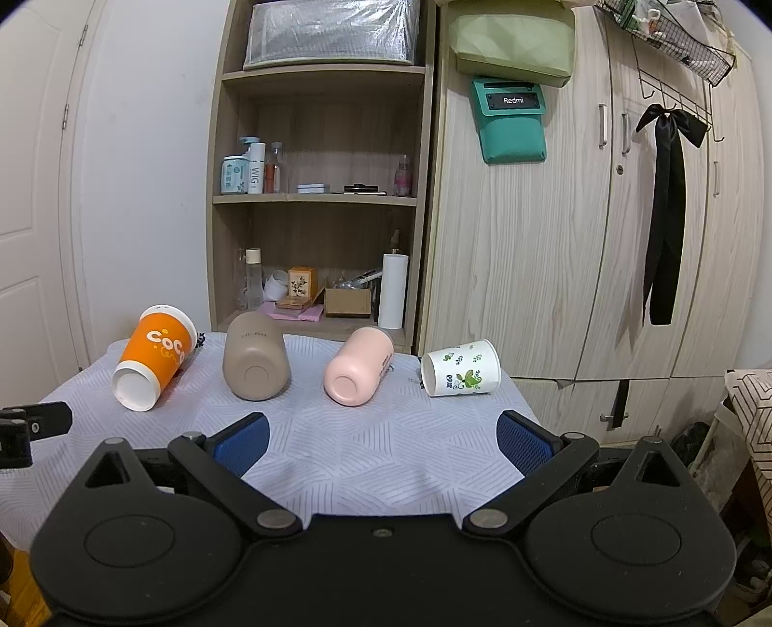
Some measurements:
Prompt: What width must the gripper clear to close on the white leaf-print paper cup at (x=461, y=369)? Roughly is fine.
Response: about 6 centimeters

Prompt: So how long's the white leaf-print paper cup at (x=461, y=369)? Roughly is fine.
Response: about 9 centimeters

Prompt: What depth would a depth sensor at the camera report for the white leaf-print paper cup at (x=461, y=369)? Roughly is fine.
Response: about 40 centimeters

